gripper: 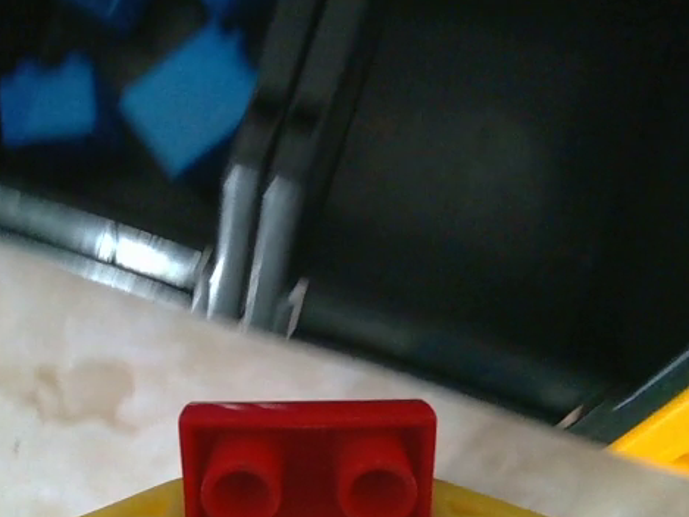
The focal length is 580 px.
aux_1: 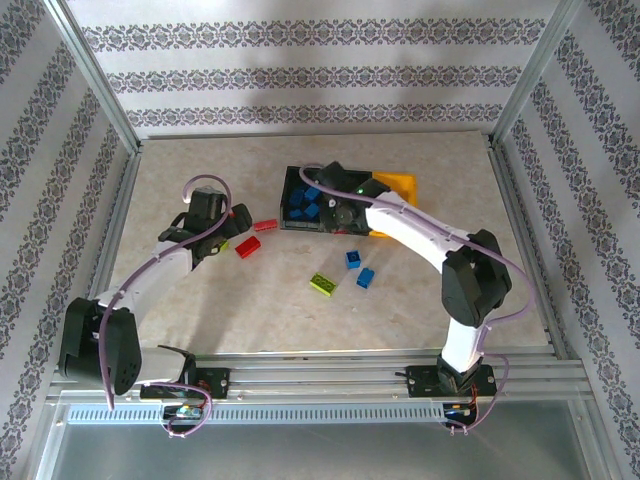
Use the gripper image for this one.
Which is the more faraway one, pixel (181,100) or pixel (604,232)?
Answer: pixel (604,232)
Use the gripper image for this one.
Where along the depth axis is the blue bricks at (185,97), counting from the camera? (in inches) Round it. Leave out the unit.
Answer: 7
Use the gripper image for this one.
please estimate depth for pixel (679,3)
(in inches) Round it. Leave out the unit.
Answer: 9
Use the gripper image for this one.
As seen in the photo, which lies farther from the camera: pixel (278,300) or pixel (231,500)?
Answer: pixel (278,300)
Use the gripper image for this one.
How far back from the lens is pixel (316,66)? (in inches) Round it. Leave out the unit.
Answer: 6
